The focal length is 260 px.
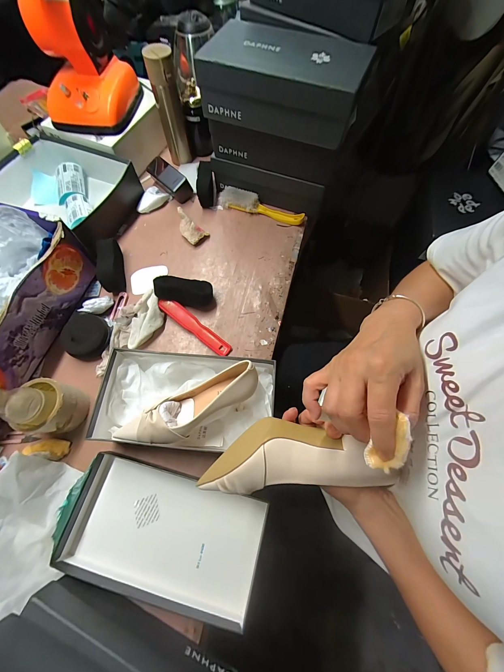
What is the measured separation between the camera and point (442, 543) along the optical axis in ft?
0.654

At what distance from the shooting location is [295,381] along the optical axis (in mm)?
563

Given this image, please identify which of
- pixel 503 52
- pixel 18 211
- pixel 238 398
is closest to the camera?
pixel 238 398

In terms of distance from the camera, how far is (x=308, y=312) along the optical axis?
1.042m

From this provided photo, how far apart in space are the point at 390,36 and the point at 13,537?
3.807 ft

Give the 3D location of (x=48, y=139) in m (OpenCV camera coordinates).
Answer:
(-0.529, -0.512, 0.667)

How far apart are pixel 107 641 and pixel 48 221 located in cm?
66.1

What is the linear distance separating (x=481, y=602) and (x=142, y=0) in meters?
1.324

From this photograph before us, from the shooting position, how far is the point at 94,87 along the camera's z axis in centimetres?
58.6

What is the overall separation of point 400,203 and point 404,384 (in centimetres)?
99.8

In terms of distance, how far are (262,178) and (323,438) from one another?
611mm

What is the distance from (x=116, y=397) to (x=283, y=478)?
340 mm

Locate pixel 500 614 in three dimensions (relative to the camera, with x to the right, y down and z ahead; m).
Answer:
(0.161, 0.180, 0.166)

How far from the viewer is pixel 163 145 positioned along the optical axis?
73.9 cm

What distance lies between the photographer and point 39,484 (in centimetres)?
42.5

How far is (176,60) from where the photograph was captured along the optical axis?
69.5 centimetres

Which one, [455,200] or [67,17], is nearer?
[67,17]

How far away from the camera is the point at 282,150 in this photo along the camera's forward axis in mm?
559

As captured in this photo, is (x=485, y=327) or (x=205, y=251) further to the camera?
(x=205, y=251)

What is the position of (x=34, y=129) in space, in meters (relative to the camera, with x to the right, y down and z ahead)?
(-0.627, -0.595, 0.738)

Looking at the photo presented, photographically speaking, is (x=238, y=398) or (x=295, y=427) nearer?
(x=295, y=427)

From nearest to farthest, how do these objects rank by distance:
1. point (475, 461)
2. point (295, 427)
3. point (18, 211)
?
point (475, 461) → point (295, 427) → point (18, 211)

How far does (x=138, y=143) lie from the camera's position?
2.352 feet
